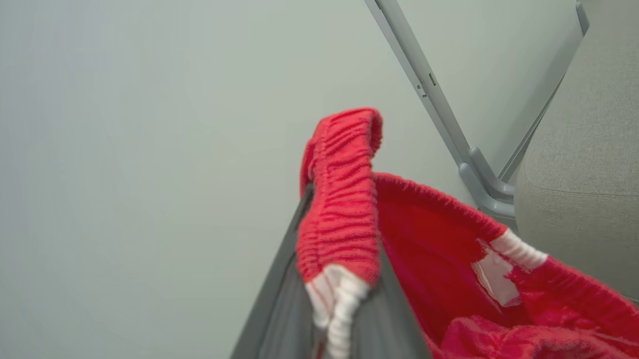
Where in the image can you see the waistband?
(340,205)

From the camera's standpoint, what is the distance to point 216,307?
0.481m

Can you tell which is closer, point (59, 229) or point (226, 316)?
point (59, 229)

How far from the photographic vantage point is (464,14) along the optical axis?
69.3cm

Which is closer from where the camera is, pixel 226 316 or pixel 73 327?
pixel 73 327

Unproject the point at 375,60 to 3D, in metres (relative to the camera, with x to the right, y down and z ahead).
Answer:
(0.122, -0.255, 0.590)

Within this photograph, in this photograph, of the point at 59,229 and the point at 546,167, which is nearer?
the point at 59,229

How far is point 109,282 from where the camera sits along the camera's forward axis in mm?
401

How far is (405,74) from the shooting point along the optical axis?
2.072ft

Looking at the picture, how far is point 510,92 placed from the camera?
0.806 metres

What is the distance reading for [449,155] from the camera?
0.717 metres

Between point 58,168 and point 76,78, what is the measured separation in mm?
119

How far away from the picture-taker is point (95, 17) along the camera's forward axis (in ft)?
1.167

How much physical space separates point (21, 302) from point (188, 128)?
316mm

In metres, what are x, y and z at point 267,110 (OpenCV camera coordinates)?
(-0.089, -0.122, 0.488)

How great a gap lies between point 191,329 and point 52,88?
1.323 ft

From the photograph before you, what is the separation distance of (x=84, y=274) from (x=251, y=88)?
1.201 feet

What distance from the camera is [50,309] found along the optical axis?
369 mm
